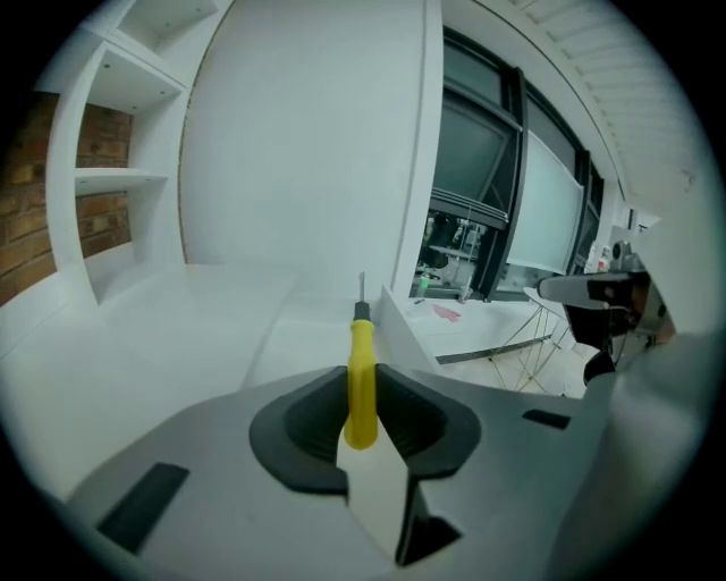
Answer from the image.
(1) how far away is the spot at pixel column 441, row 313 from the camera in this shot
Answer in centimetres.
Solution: 101.5
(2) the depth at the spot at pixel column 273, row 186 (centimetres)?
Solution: 55.9
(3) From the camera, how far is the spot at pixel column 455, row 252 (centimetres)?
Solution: 131.8
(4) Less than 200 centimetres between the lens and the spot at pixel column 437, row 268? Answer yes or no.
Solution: Yes.
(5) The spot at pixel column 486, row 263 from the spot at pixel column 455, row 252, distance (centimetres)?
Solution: 28.9
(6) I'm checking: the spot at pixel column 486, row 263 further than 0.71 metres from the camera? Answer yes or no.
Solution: Yes.
